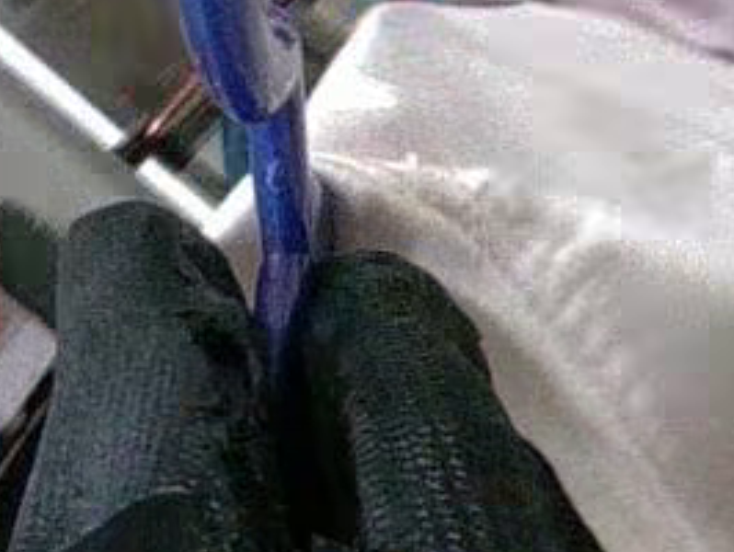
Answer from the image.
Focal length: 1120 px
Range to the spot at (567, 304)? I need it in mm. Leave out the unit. 117
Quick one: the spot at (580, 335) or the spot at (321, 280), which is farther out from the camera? spot at (580, 335)
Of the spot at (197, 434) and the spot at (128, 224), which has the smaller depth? spot at (197, 434)
